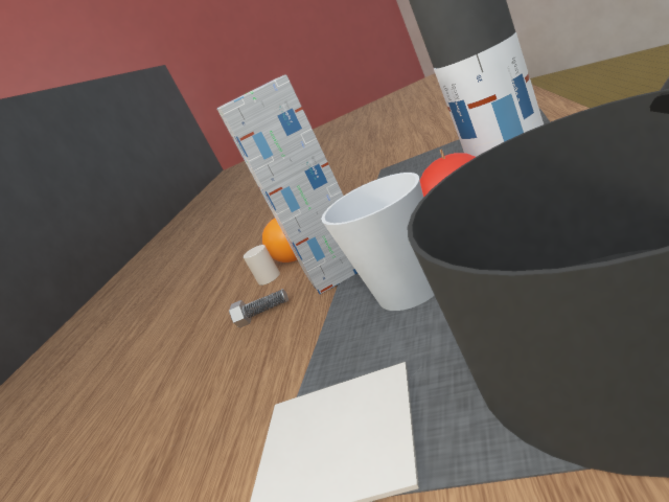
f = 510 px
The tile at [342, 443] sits 32.9 centimeters from the camera.
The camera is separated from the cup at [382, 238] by 40.9 centimeters.
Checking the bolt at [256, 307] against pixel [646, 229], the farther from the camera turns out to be the bolt at [256, 307].
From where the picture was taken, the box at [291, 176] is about 51.0 centimeters away.
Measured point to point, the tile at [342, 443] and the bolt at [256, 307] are 25.9 centimeters apart.
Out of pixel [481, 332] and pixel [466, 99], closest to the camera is pixel [481, 332].
